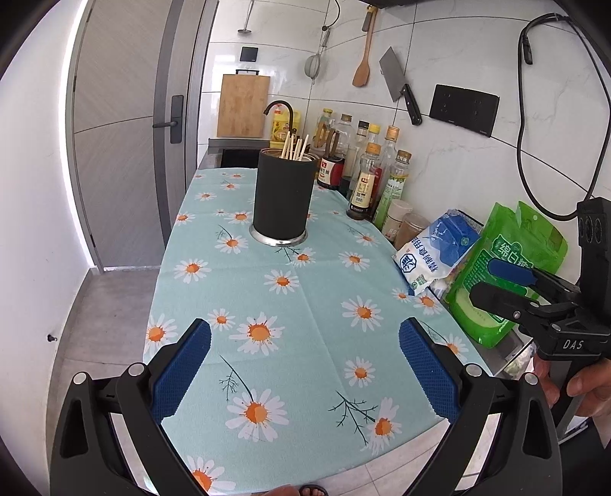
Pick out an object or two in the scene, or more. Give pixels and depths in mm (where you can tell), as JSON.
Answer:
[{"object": "daisy-print tablecloth", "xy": [306, 305], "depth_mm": 334}, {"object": "green sugar bag", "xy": [474, 280]}, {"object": "white-blue salt bag", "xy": [435, 252], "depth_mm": 399}, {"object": "black cylindrical utensil holder", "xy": [285, 198], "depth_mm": 397}, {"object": "faucet", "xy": [291, 119], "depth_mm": 1041}, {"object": "cleaver", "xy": [401, 86], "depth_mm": 467}]

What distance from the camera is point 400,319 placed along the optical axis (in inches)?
13.23

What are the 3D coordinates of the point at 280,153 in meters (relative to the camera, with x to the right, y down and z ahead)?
(-0.052, -0.202, 0.436)

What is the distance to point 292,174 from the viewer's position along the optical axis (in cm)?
37.3

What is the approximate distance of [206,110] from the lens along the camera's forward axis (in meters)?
1.011

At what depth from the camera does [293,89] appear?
1072 mm

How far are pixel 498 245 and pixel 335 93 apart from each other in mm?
904

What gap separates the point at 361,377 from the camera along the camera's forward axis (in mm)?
249

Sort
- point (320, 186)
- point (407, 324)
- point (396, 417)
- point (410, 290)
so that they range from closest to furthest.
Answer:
point (407, 324) < point (396, 417) < point (410, 290) < point (320, 186)

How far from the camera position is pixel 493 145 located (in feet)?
0.966

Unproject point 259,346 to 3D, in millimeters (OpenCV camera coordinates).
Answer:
(-57, 109, 265)

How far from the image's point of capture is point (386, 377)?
251mm

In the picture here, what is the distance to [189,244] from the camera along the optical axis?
0.400m

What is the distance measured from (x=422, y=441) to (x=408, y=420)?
1.31 inches

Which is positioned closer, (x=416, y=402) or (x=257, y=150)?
(x=416, y=402)

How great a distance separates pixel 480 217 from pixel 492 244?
0.081 meters

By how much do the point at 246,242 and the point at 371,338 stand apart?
282 mm

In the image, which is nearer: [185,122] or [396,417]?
[396,417]
